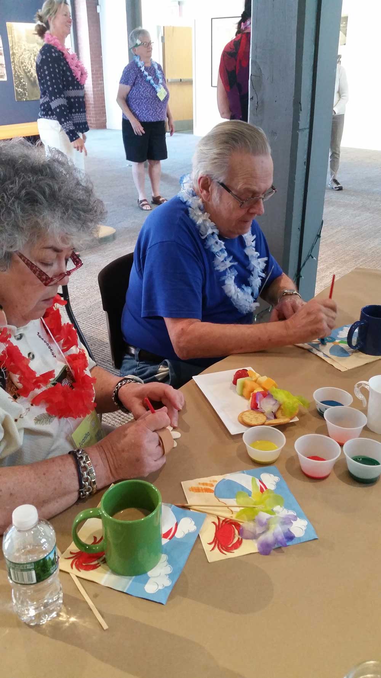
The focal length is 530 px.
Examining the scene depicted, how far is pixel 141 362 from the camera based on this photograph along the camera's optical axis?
1.81 metres

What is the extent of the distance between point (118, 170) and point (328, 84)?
19.4 ft

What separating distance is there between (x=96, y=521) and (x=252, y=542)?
10.9 inches

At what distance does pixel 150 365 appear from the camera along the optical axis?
5.82 ft

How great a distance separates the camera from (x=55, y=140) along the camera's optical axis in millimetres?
4438

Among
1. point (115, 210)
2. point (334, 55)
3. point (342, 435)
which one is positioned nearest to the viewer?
point (342, 435)

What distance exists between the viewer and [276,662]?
0.69 metres

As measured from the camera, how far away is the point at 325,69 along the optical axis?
236 centimetres

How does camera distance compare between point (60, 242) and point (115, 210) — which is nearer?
point (60, 242)

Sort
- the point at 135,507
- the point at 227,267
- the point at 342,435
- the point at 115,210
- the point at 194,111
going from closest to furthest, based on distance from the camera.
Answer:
the point at 135,507 → the point at 342,435 → the point at 227,267 → the point at 115,210 → the point at 194,111

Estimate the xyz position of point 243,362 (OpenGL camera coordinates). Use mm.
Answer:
(149, -65, -1472)

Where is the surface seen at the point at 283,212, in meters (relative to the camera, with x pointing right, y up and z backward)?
(0.45, 0.61, -2.54)

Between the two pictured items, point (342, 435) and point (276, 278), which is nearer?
point (342, 435)

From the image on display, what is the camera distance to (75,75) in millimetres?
4258

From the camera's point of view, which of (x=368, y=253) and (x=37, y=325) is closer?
(x=37, y=325)

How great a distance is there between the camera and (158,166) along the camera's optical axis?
18.7 feet

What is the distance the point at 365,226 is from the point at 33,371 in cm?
488

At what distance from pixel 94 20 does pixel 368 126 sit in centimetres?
600

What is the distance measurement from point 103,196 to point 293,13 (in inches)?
180

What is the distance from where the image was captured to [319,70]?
2.31 m

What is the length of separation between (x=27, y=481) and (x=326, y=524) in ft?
1.73

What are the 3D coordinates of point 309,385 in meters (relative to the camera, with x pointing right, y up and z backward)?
(0.31, -0.12, -1.35)

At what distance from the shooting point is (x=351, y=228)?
5.29 metres
